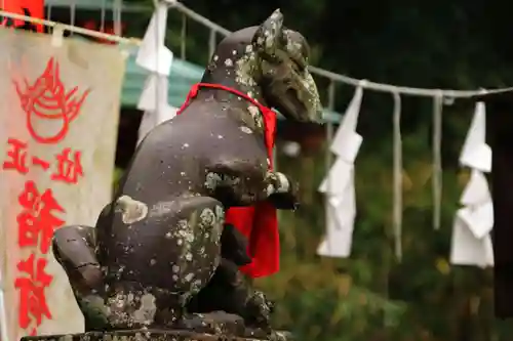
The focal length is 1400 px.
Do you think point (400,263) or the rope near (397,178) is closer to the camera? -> The rope near (397,178).
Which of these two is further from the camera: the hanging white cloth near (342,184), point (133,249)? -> The hanging white cloth near (342,184).
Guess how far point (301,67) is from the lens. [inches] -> 99.1 inches.
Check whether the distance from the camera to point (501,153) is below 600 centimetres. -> Yes.
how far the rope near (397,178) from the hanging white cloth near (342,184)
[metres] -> 0.177 metres.
